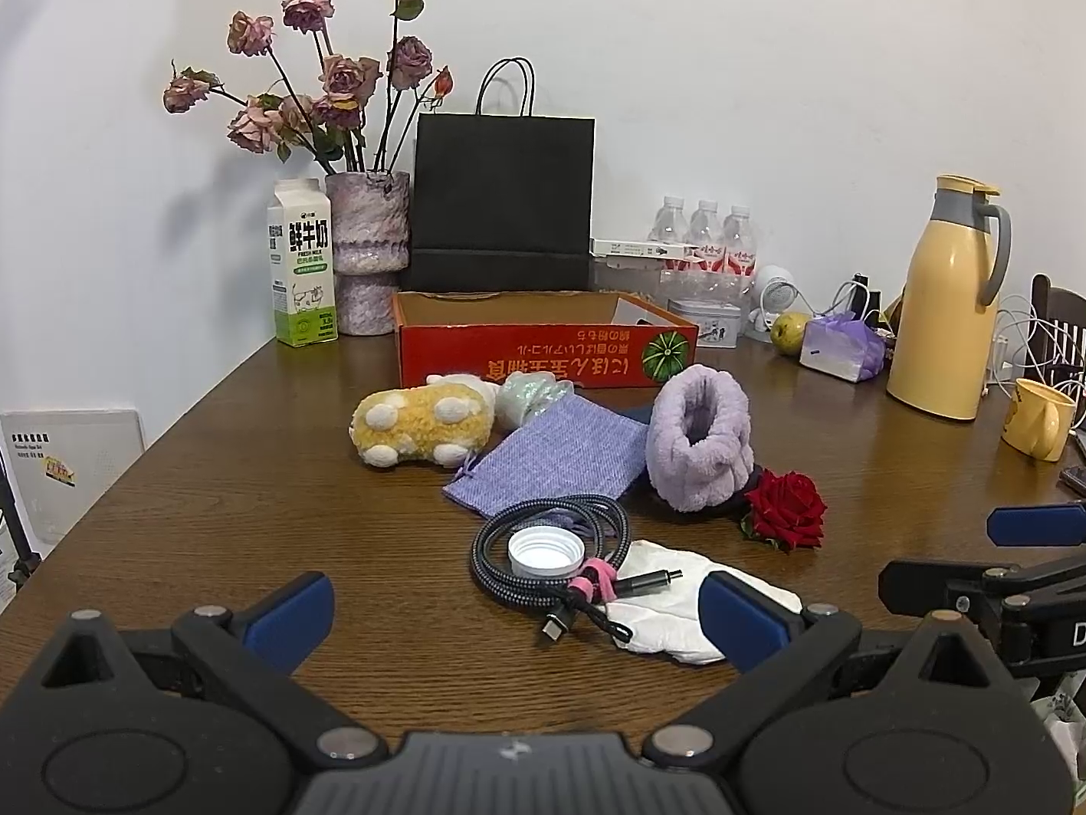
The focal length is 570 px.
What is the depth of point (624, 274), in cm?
81.0
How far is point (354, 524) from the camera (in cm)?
34.8
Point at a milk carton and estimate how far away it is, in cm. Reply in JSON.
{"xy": [300, 212], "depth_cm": 68.6}
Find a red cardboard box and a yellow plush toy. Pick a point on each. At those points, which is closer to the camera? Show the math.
Red cardboard box: at (594, 337), depth ≈ 58.5 cm
Yellow plush toy: at (444, 420), depth ≈ 39.8 cm
Compare the depths: 39.8 < 58.5
Closer: yellow plush toy
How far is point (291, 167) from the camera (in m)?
0.802
